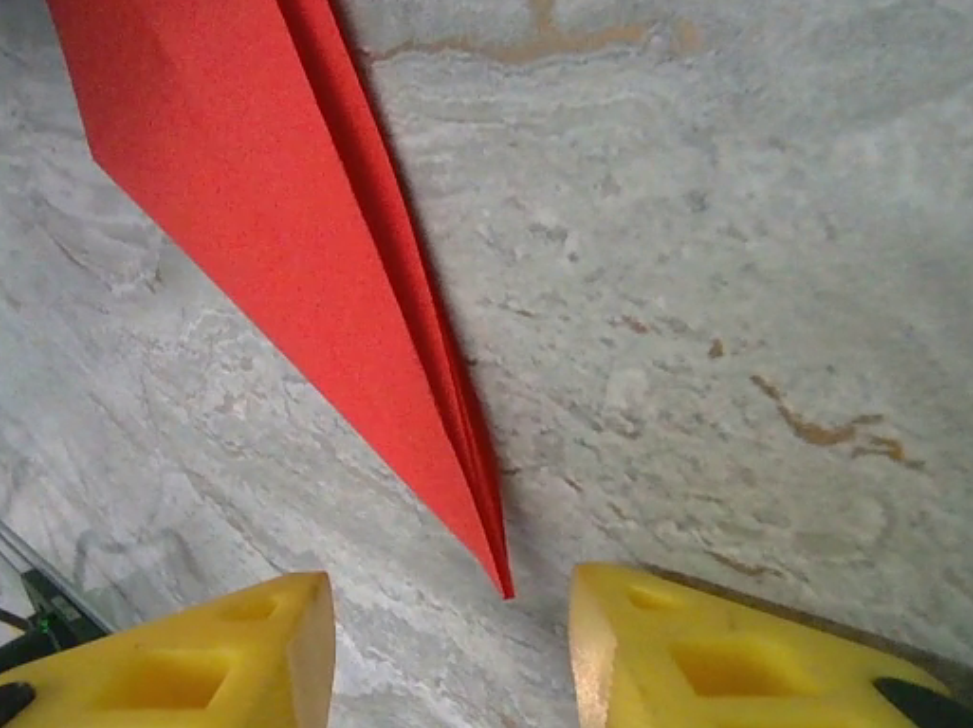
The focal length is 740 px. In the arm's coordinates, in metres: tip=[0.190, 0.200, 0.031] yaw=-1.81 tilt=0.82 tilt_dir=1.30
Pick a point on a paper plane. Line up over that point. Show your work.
Paper plane: at (262, 200)
Spot straight below the gripper: (550, 532)
Gap right in the picture ~ -0.059 m
Gap up in the picture ~ 0.039 m
Picture right, in the arm's axes = (cos(yaw), sin(yaw)) = (cos(-1.81), sin(-1.81)) = (-0.237, -0.972)
Picture up, in the arm's axes = (-sin(yaw), cos(yaw)) = (0.972, -0.237)
Move = gap right * picture right + gap up * picture up = -0.059 * (-0.237, -0.972) + 0.039 * (0.972, -0.237) = (0.052, 0.048) m
Goal = tip + move = (0.190, 0.200) + (0.052, 0.048) = (0.242, 0.248) m
Distance to move = sqrt(0.052**2 + 0.048**2) = 0.071 m
Lined up before the move (within 0.02 m)? 0.071 >= 0.02, so no
